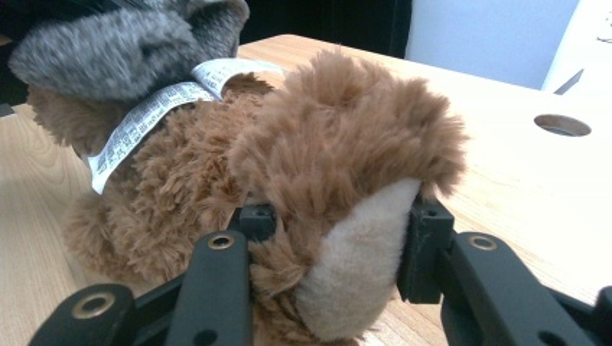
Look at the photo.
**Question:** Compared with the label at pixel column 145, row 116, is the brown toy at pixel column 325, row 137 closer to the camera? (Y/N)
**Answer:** Y

